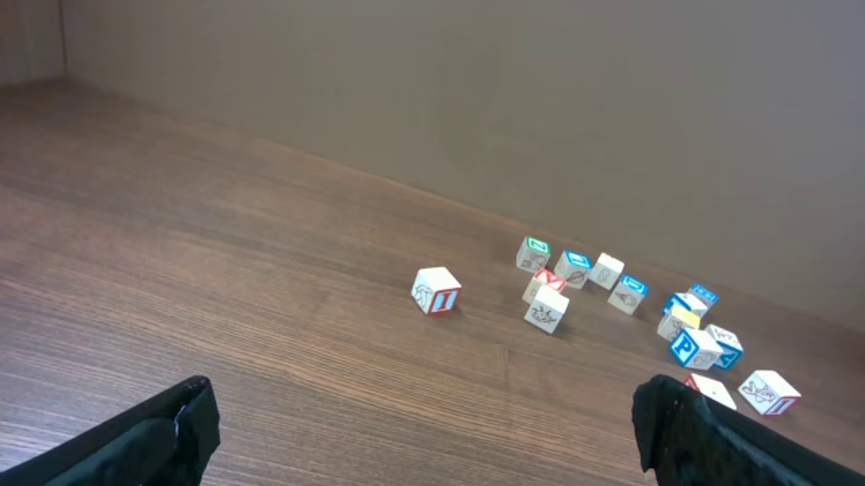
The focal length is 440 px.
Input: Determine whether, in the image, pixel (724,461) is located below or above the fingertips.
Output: below
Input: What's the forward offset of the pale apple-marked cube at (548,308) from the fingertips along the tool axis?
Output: 276 millimetres
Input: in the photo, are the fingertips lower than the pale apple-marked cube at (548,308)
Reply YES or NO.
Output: YES
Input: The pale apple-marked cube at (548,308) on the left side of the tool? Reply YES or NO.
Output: NO
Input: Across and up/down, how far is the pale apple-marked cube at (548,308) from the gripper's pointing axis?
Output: right: 107 millimetres; down: 165 millimetres
